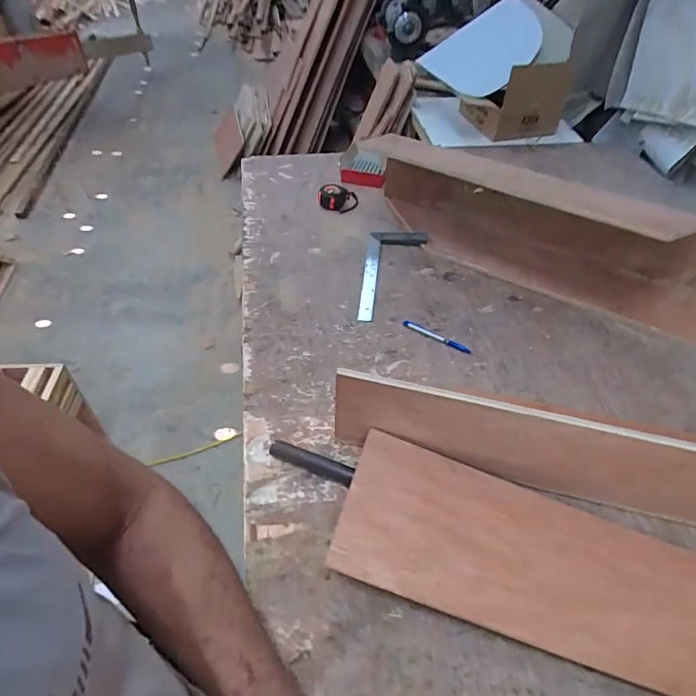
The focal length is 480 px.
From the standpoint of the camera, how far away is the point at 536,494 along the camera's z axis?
677 mm

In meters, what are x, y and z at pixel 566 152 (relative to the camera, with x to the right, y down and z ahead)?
(0.671, -0.599, 1.468)

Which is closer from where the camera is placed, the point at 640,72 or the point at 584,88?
the point at 640,72

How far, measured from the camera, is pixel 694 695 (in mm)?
529

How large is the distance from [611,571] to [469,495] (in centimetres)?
20.3

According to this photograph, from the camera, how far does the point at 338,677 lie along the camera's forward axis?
1.827 feet

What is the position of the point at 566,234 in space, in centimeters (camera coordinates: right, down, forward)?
(44.9, -23.3, 98.1)

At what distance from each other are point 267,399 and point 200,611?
0.473 metres

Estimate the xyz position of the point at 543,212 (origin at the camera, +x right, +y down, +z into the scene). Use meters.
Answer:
(0.389, -0.270, 0.953)

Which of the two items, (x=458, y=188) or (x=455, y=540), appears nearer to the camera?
(x=455, y=540)

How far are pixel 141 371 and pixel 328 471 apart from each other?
1.251m

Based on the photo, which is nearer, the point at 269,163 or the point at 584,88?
the point at 269,163

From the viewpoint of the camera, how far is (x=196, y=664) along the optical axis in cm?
34.8

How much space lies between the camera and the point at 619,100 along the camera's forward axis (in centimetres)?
148.0

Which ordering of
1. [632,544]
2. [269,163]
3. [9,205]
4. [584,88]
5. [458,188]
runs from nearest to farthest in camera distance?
1. [632,544]
2. [458,188]
3. [269,163]
4. [584,88]
5. [9,205]

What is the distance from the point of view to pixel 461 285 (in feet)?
3.397

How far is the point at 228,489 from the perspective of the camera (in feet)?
4.888

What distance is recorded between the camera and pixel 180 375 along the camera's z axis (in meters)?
1.734

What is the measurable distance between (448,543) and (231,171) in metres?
2.133

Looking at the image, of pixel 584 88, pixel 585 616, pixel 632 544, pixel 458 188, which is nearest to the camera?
pixel 585 616

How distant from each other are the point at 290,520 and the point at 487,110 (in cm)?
139.8

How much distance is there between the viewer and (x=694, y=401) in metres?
0.860

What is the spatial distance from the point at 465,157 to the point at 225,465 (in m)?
1.115
